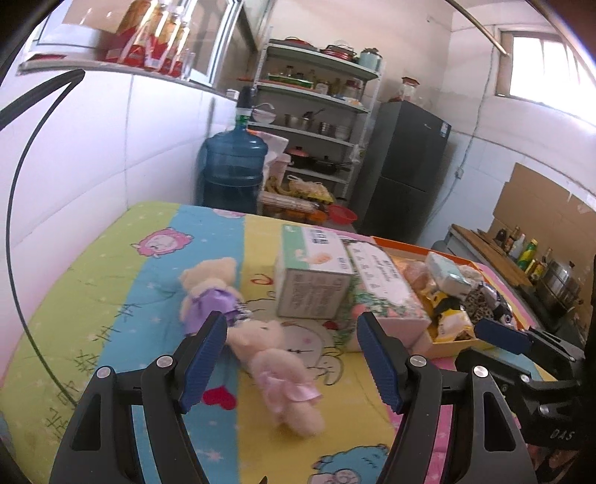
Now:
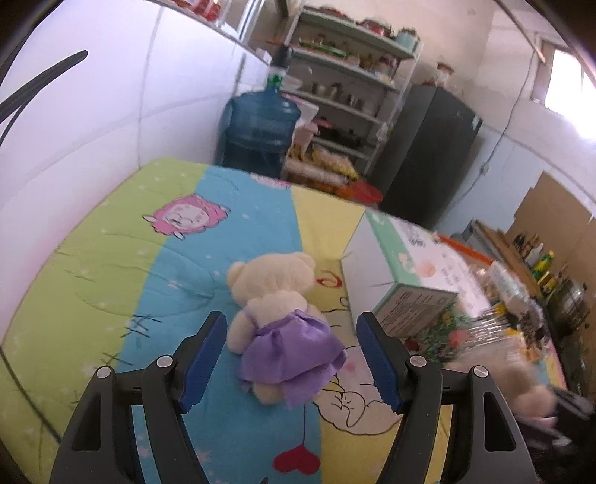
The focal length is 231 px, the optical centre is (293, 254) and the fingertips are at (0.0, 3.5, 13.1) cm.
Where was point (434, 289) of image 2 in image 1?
[323, 271]
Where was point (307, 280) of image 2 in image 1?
[227, 273]
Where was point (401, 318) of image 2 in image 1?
[306, 299]
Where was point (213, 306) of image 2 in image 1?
[176, 298]
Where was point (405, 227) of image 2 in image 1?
[314, 231]
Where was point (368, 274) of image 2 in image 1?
[279, 269]
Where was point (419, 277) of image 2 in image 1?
[308, 263]
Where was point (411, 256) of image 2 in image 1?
[308, 250]
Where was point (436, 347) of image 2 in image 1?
[346, 322]
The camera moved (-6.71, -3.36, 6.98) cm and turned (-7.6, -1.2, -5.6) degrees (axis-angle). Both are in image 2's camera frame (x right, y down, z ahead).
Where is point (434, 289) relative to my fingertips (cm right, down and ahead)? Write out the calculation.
In image 1: (323, 271)
Lens distortion: too large to triangulate
Depth by eye ≈ 13.8 cm
Right of the camera ≈ 9.8 cm
Down from the camera ≈ 2.4 cm
From the fingertips = (right, down, depth) - fingertips = (9.8, 2.4, 13.8) - (0.0, 3.5, 13.1) = (9.8, -1.1, 0.7) cm
Between the fingers? no
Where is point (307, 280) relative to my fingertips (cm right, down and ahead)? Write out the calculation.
In image 1: (227, 273)
Lens distortion: small
With the camera's turn undone = (227, 273) rotated by (7.6, 1.2, 5.6) degrees = (232, 236)
Shift in x = 232 - 307 = -75 px
Pixels from centre = 232 - 293 = -61 px
Depth = (focal length · move right - pixels from centre · move ahead) / shift = (231 · (-6.71) - (-61) · 6.98) / (-75) = (-1550.01 - (-425.78)) / (-75) = -1124.23 / (-75) = 15.0 cm
Right of the camera = (x - centre x) · depth / focal length = (307 - 293) · 15.0 / 231 = 0.9 cm
Down from the camera = (y - centre y) · depth / focal length = (280 - 254) · 15.0 / 231 = 1.7 cm
From the fingertips = (right, down, depth) - fingertips = (0.9, 1.7, 15.0) - (0.0, 3.5, 13.1) = (0.9, -1.8, 1.9) cm
Between the fingers? no
